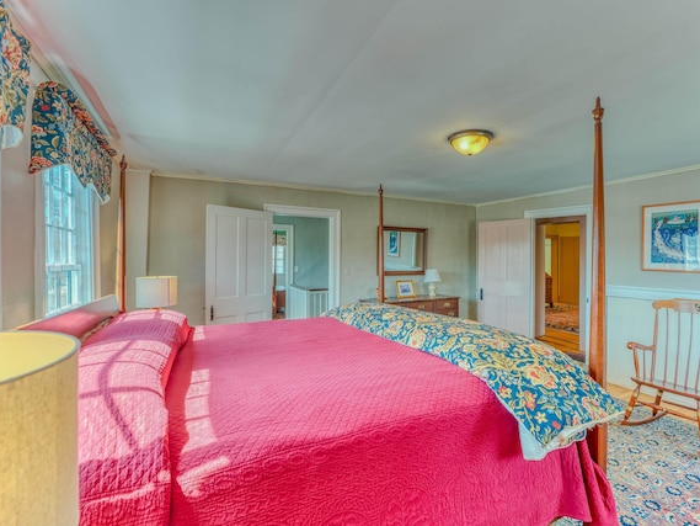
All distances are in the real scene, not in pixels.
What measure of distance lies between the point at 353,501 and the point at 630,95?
7.51 ft

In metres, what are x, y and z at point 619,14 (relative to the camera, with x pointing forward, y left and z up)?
(1.23, -0.96, 0.88)

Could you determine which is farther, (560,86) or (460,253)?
(460,253)

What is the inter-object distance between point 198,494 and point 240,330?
1529mm

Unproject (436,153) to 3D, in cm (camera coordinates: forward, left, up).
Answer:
(294, -72, 91)

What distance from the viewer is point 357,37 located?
1.43m

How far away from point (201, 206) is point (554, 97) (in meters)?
3.44

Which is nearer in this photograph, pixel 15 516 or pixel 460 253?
pixel 15 516

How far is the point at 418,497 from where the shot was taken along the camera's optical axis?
3.86 ft

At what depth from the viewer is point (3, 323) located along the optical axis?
4.69 feet

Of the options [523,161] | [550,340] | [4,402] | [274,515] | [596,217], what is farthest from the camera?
[550,340]

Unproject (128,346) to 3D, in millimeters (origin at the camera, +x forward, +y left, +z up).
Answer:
(1397, 832, -316)

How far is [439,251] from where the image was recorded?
17.8ft

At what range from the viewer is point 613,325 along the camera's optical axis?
3773mm

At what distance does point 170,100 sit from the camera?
205 cm

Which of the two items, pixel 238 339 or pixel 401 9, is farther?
pixel 238 339

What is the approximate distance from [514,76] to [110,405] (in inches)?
79.5

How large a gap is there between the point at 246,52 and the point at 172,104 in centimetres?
78

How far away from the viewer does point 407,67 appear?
163cm

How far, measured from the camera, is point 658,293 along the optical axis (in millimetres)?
3397

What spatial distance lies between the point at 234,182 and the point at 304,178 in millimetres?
833

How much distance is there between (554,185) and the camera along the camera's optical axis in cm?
407

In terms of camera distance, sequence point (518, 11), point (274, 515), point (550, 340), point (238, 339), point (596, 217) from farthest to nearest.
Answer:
point (550, 340) > point (238, 339) > point (596, 217) > point (518, 11) > point (274, 515)
